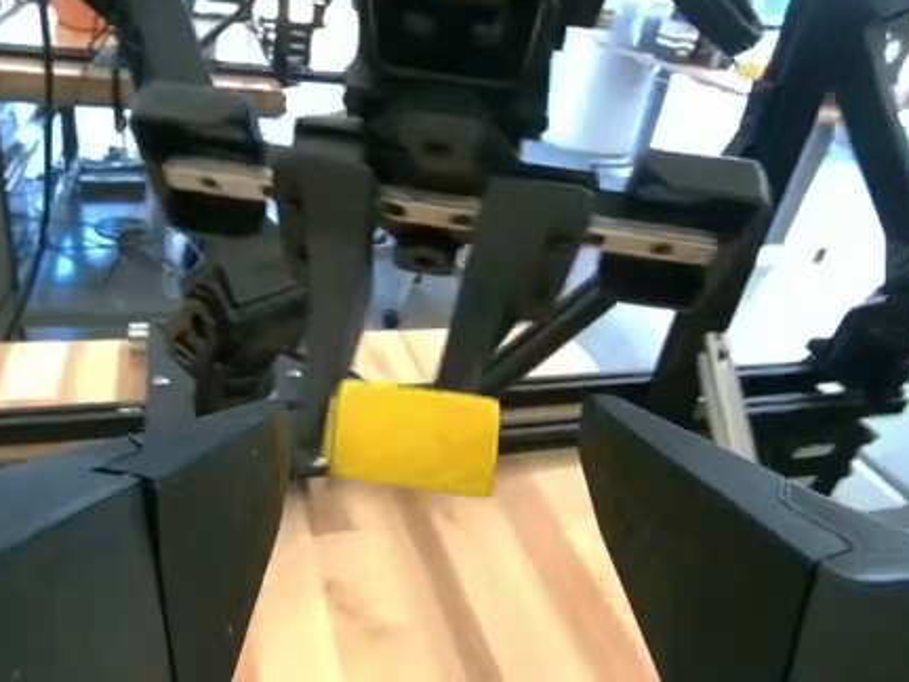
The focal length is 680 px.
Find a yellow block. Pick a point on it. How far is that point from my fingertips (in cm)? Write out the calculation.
Where the fingertips would meet: pixel (434, 429), depth ≈ 11.0 cm
Yellow block: pixel (413, 436), depth ≈ 11.3 cm
Ahead = object depth - fingertip depth = 11.3 - 11.0 = 0.3 cm
Right of the fingertips ≈ -0.3 cm
Down from the fingertips ≈ 0.2 cm
Total distance = sqrt(ahead^2 + right^2 + down^2) = sqrt(0.3^2 + (-0.3)^2 + 0.2^2) = 0.5 cm
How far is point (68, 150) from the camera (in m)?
2.642
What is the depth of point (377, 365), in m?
0.629
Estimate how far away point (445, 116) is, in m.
0.193
